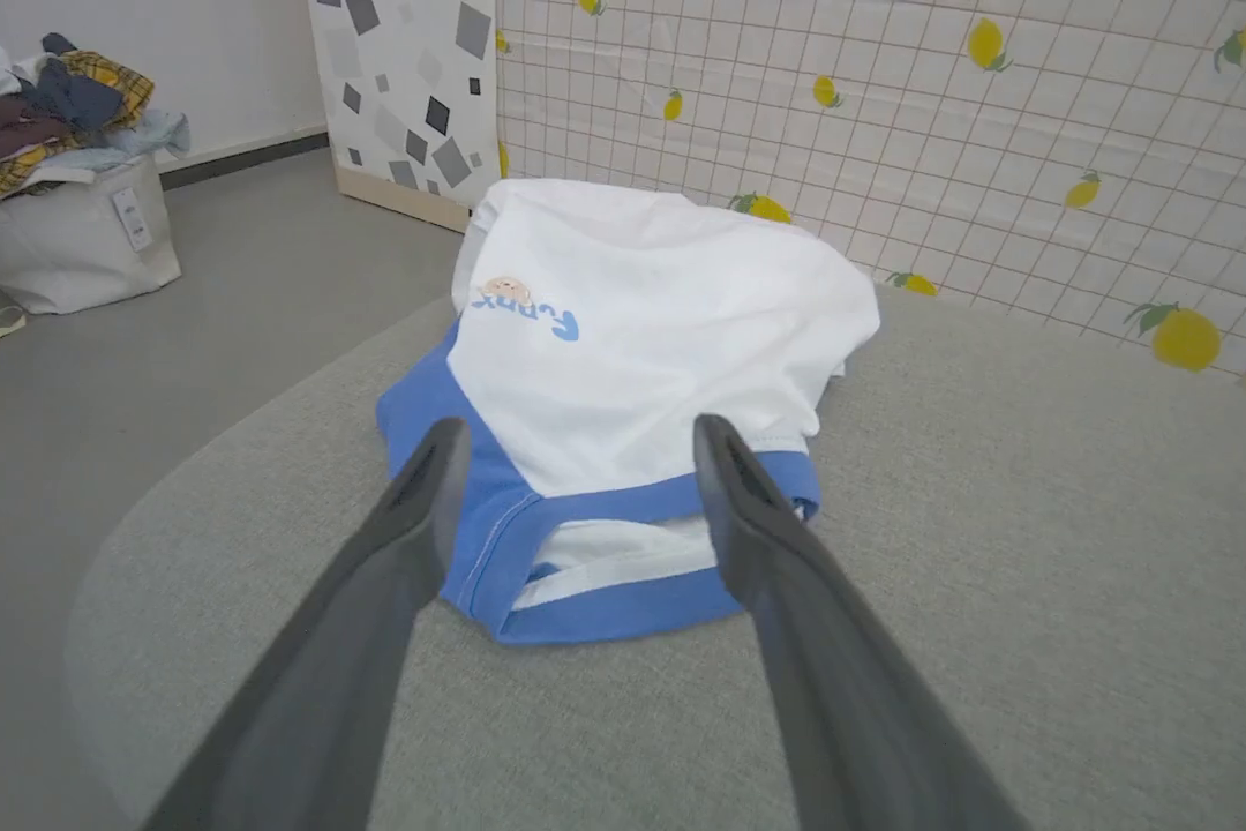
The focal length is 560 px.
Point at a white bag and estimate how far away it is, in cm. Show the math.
Pixel: (68, 244)
Opposite edges: (52, 187), (90, 307)
Span in the image = sqrt((90 - 52)^2 + (307 - 187)^2) = 126 px
Actual span: about 23.2 cm
Depth = focal length * actual span / span in the image = 560 * 23.2 / 126 = 103.1 cm
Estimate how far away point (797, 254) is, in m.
0.307
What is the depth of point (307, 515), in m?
0.267
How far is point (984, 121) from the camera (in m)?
0.737
